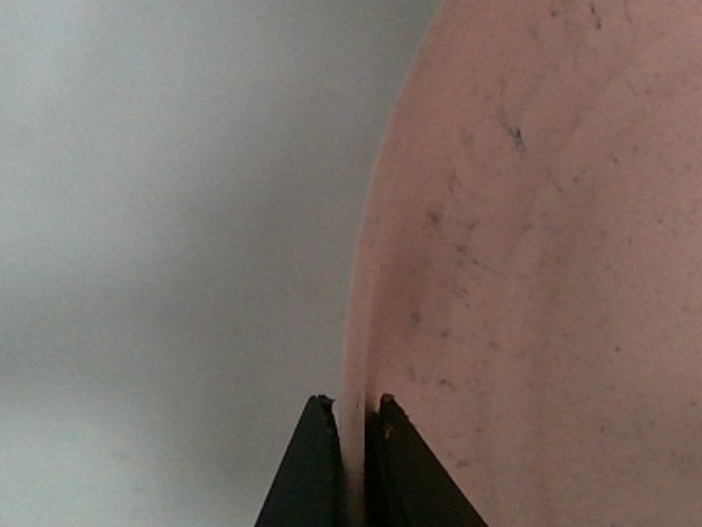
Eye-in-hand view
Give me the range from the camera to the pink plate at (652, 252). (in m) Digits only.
0.135
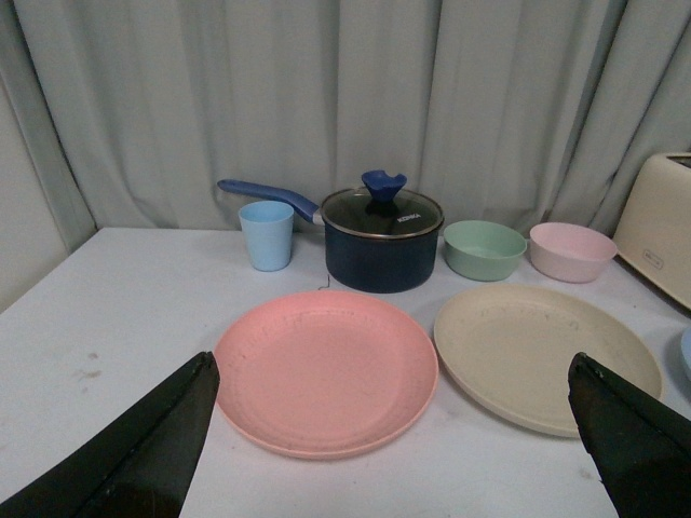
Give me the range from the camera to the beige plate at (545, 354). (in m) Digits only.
0.474
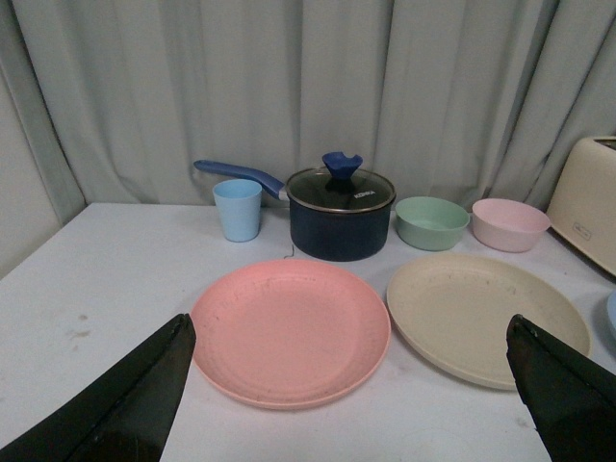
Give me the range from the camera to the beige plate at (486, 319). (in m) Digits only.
0.469
